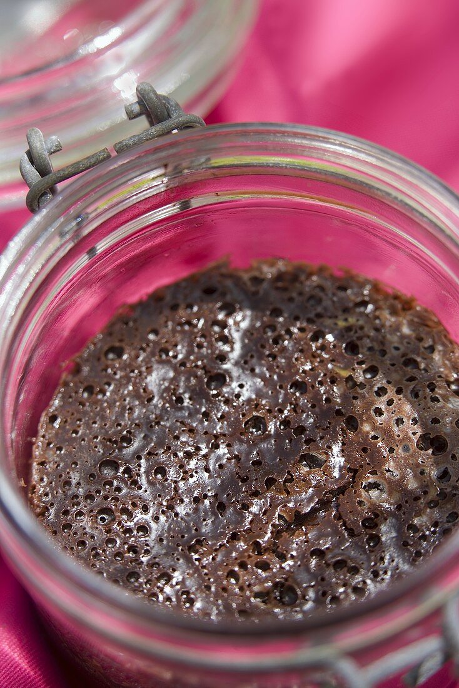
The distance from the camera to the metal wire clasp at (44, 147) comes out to 23.5cm.
